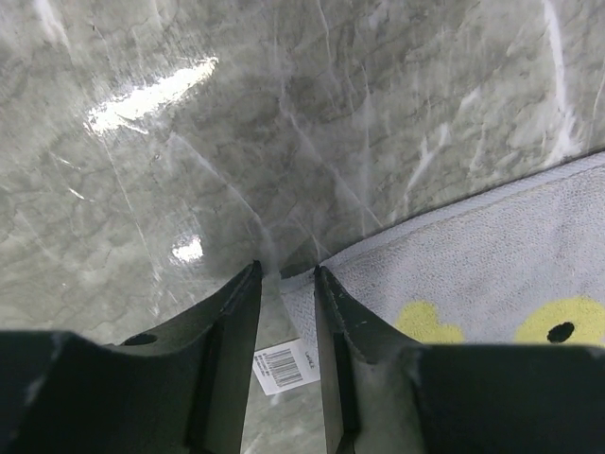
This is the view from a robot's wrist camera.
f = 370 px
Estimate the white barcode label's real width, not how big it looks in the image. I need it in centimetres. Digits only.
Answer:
2.8
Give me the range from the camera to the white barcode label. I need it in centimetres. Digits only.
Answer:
17.8
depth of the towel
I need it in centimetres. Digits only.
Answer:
16.6
